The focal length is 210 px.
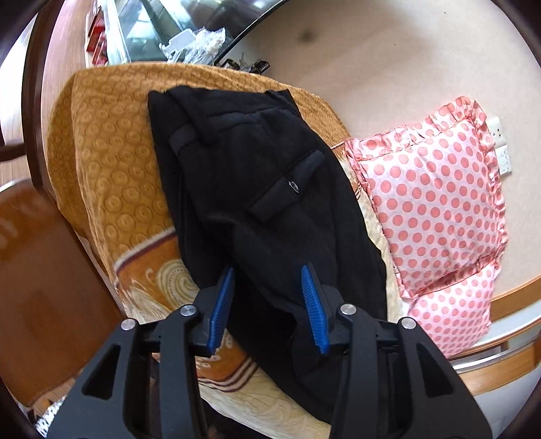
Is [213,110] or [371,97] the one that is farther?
[371,97]

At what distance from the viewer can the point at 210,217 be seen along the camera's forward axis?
0.12 m

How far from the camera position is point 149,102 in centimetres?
11.0

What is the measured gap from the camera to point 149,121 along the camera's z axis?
0.12 meters

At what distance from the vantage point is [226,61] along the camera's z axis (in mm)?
496

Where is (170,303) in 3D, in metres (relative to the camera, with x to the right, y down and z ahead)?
(-0.054, 0.045, 0.099)

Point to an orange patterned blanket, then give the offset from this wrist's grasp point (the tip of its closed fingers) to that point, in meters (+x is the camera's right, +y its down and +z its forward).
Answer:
[111,162], offset (-0.092, -0.069, -0.039)

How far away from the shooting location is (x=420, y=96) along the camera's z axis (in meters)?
0.38

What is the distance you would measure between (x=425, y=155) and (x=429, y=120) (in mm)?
126

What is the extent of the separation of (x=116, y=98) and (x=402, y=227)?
564mm

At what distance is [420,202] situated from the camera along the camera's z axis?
0.40m

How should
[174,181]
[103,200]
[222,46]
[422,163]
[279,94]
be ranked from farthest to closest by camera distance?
1. [222,46]
2. [422,163]
3. [279,94]
4. [174,181]
5. [103,200]

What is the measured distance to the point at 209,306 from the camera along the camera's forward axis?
0.08 m

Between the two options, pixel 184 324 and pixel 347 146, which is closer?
pixel 184 324

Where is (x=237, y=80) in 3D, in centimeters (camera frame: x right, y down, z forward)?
(-3.9, -17.0, 20.8)

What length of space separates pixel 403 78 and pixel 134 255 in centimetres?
67.6

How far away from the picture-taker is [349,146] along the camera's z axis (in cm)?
46.0

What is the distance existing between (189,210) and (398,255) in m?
0.53
